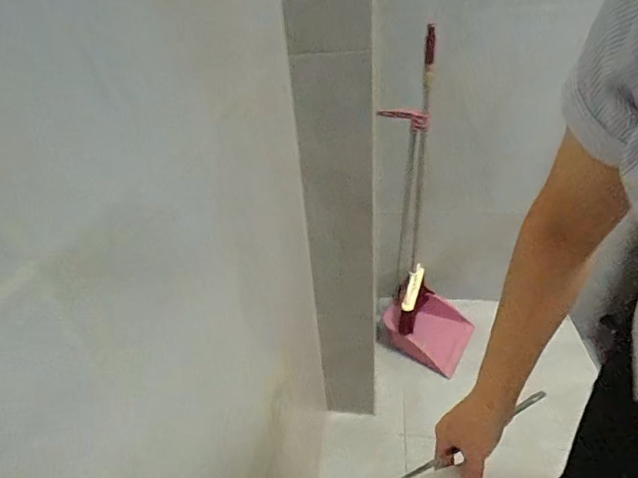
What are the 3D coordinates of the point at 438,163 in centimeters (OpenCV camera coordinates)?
(34.0, -21.7, 115.7)

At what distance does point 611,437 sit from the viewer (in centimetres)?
56.5

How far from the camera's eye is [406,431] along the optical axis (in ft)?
3.878

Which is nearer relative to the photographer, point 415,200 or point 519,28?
point 519,28

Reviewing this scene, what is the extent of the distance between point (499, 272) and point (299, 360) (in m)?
0.836

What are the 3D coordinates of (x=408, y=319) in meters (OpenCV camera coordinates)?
(0.288, 0.260, 1.308)

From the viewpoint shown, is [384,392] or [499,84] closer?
[499,84]

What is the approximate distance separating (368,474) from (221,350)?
0.530 metres

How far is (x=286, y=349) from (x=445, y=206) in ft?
2.124

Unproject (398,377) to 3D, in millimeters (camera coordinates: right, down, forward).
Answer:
(246, 428, 1259)

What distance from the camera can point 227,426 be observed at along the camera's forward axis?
103.8 cm

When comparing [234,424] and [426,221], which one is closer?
[234,424]

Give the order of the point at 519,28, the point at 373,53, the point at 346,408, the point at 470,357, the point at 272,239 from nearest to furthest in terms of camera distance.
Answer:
the point at 373,53 < the point at 272,239 < the point at 519,28 < the point at 346,408 < the point at 470,357

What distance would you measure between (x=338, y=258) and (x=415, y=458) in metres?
0.611

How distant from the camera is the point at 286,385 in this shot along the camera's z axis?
1109 mm

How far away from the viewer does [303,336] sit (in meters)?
1.100

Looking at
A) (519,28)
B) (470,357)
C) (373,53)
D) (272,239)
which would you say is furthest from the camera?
(470,357)

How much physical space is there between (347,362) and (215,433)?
1.301 ft

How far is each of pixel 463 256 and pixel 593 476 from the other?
90.0 centimetres

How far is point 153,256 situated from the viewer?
782 millimetres

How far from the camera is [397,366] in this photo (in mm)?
1274

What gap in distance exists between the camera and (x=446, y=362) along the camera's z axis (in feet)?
4.246

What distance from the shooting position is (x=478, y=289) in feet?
5.004
